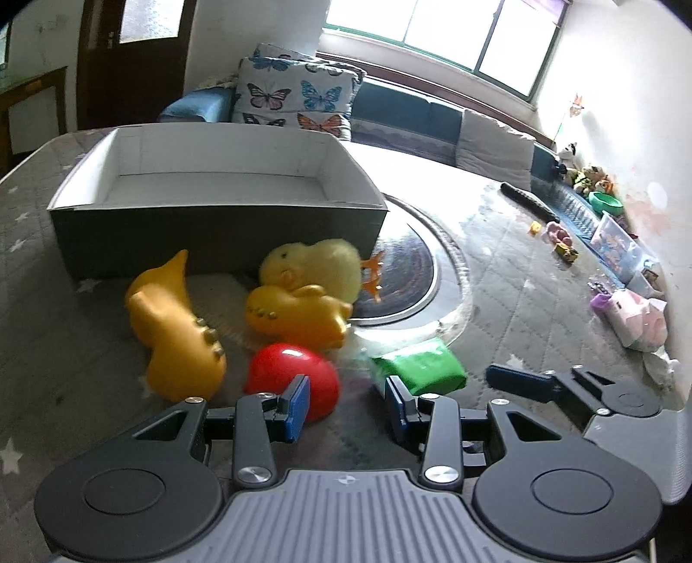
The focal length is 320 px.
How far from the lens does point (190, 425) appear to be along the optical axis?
75mm

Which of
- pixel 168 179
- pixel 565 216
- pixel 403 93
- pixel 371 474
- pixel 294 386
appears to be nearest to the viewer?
pixel 371 474

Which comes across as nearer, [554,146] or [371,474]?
[371,474]

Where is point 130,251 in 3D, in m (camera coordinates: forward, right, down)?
(0.200, -0.164, -0.039)

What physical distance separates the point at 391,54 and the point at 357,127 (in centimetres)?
94.0

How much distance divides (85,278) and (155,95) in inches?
84.43

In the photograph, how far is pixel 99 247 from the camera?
186 mm

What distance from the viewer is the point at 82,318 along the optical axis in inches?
7.10

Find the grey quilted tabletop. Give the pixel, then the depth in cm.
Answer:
[519, 303], 33.4 cm

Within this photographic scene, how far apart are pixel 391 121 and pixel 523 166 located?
0.941 metres

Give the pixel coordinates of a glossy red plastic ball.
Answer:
(289, 372)

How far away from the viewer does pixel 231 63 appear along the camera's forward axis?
4.564ft

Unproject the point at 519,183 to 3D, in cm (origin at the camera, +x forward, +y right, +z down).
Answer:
(180.5, 112.8, -79.5)

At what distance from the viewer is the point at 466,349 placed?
0.262 meters

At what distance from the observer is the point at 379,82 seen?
158.7 centimetres

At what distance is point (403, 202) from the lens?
43.6 centimetres

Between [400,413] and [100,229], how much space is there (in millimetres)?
226

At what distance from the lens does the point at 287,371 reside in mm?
174

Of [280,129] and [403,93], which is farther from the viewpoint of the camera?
[403,93]
